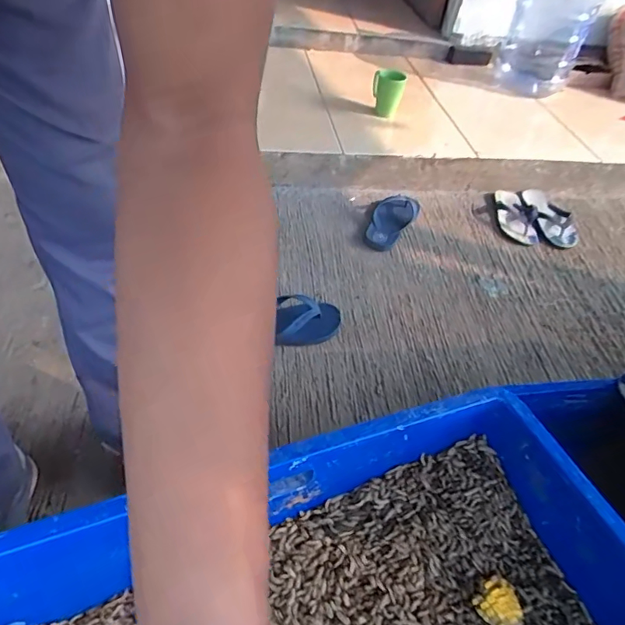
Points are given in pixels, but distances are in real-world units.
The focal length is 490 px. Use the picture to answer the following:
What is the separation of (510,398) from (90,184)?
454 mm

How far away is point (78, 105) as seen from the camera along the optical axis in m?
0.430

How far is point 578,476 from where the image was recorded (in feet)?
1.448

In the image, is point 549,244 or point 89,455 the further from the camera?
point 549,244

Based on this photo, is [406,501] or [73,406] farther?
[73,406]

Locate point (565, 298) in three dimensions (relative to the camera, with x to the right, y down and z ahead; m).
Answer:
(0.593, -0.034, 1.171)

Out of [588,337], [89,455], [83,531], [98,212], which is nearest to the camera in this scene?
[83,531]

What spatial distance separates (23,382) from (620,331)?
124.9 centimetres

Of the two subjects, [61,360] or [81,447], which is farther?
[61,360]

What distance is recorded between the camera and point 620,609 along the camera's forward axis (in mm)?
420

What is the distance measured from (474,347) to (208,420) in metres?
0.955

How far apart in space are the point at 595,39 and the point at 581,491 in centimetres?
226.4

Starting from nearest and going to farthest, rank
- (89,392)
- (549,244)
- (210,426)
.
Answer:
(210,426), (89,392), (549,244)

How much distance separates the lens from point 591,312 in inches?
45.34

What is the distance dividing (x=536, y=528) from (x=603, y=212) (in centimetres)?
122.8

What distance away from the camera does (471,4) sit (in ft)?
6.017

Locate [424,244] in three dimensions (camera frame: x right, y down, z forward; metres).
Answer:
(0.291, -0.176, 1.287)

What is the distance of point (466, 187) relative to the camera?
1449mm

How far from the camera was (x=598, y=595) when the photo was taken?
17.20 inches

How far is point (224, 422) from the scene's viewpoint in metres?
0.186

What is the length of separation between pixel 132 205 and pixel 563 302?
1156mm

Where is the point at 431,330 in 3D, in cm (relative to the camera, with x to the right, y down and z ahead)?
(25.7, 4.0, 107.6)

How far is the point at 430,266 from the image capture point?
1.222m
